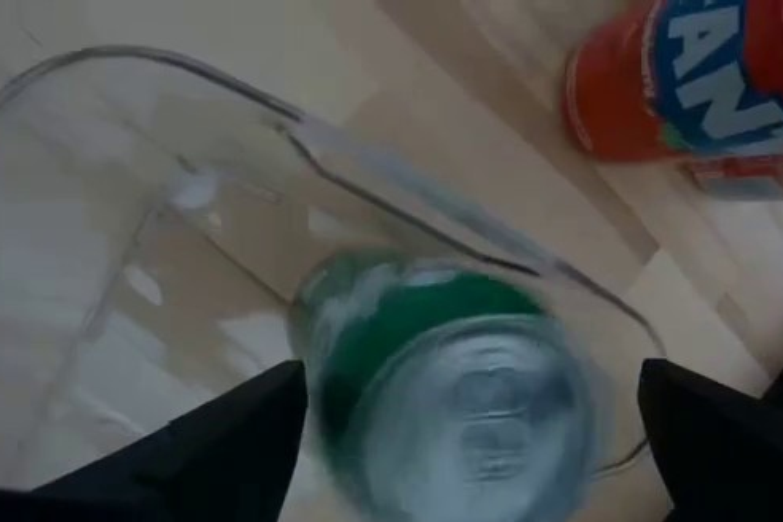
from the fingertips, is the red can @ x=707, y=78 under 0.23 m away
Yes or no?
Yes
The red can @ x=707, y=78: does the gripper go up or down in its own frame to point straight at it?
Up
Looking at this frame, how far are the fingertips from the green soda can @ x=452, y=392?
1.0 cm
